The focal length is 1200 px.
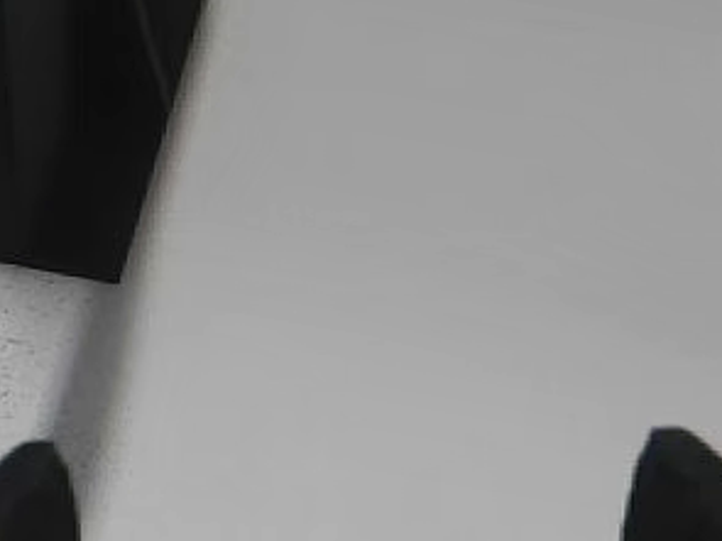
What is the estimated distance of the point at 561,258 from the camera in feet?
1.42

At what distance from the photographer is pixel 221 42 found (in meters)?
0.47

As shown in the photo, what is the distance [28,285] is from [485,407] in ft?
0.51

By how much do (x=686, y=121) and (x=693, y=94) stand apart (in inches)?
0.66

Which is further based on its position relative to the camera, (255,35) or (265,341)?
(255,35)

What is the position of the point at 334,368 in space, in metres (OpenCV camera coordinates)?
(-0.009, 0.032, 0.391)

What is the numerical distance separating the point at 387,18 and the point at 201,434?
20.3 cm

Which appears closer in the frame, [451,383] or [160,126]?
[451,383]

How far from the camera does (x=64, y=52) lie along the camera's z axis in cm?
38.3

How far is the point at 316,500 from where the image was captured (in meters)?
0.36

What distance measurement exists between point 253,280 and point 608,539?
143 mm

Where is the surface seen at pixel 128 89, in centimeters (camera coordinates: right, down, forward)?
(-8.3, -6.5, 43.0)

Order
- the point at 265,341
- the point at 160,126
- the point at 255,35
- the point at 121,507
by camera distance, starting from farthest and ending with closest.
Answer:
the point at 255,35 → the point at 160,126 → the point at 265,341 → the point at 121,507

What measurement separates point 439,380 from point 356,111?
11.9 centimetres

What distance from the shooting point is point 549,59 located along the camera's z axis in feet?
1.61

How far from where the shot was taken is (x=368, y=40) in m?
0.48

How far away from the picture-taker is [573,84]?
0.48 m

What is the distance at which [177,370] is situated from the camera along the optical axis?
15.02 inches

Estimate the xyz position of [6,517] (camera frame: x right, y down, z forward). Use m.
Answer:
(-0.029, 0.020, 0.099)

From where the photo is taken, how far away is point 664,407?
1.319ft

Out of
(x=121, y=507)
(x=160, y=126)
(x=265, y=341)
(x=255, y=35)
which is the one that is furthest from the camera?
(x=255, y=35)

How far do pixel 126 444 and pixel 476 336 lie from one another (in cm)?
12.2

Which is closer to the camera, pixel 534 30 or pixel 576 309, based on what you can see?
pixel 576 309
